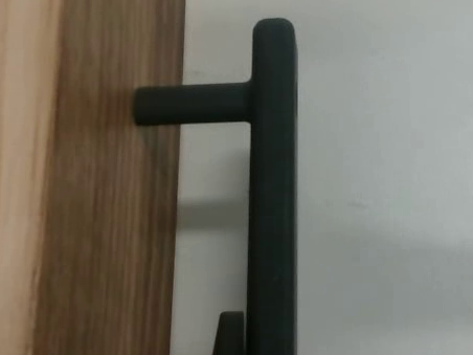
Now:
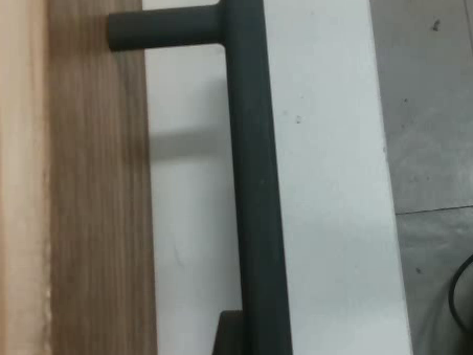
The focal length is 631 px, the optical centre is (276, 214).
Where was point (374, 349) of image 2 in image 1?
out of view
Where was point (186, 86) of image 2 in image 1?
out of view
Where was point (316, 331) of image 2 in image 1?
out of view
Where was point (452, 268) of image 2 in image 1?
out of view
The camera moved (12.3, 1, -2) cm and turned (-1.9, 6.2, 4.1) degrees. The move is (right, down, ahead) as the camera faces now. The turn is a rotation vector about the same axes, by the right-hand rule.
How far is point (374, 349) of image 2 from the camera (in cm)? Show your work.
In image 1: out of view, so can't triangulate
Estimated depth ≈ 26.3 cm
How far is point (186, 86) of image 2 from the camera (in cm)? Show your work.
In image 1: out of view, so can't triangulate
Estimated depth ≈ 29.5 cm
